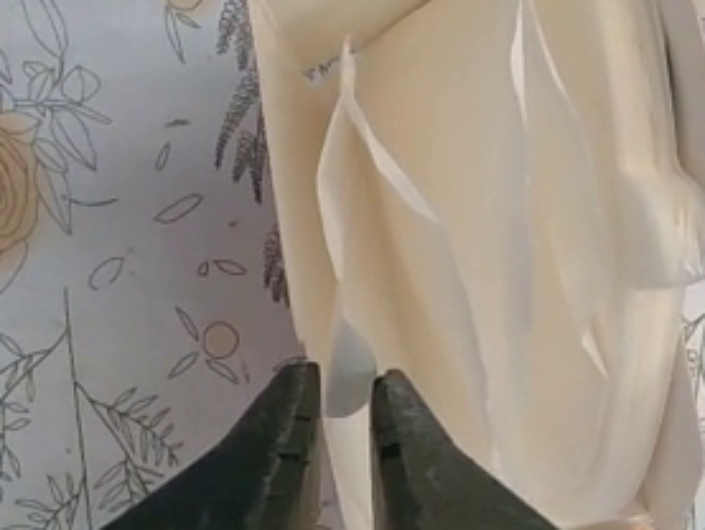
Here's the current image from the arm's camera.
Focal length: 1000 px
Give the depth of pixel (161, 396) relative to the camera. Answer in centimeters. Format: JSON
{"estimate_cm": 25.5}
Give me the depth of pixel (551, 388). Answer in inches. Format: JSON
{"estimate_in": 6.4}
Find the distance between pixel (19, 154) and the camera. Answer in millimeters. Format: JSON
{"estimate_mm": 252}
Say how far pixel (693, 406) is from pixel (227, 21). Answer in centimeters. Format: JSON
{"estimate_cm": 14.8}
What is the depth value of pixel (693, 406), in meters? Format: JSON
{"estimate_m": 0.168}
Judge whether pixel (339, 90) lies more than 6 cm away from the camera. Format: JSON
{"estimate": true}
